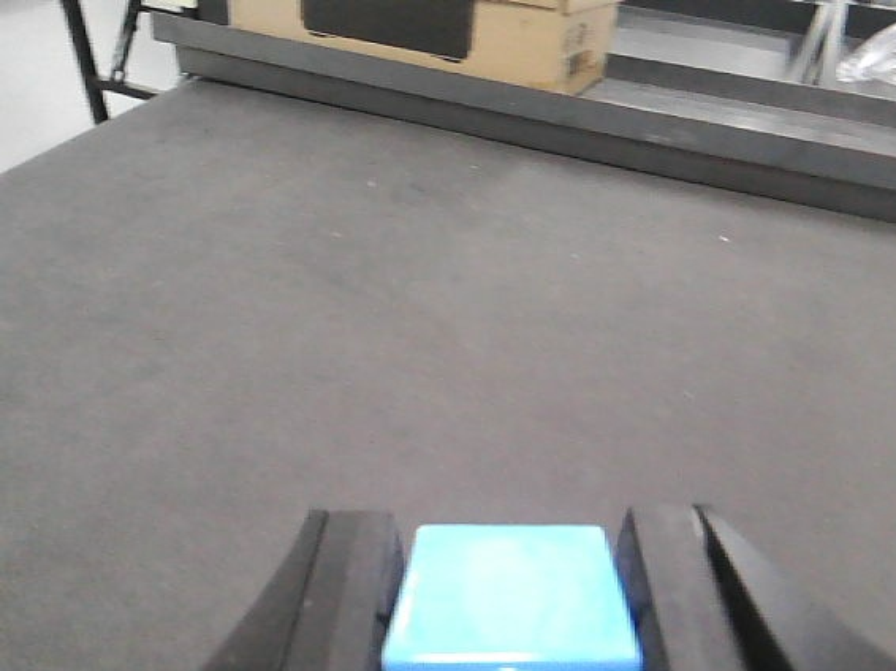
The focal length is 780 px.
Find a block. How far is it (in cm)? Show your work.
Position in the image: (508, 608)
Edge pixels: (385, 641), (638, 641)
Apparent size = 638 - 385 = 253 px
True size ≈ 2.9 cm
Distance from the camera = focal length * true size / apparent size = 780 * 2.9 / 253 = 8.9 cm
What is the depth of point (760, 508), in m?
0.571
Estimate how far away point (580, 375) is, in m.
0.674
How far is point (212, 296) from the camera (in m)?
0.731
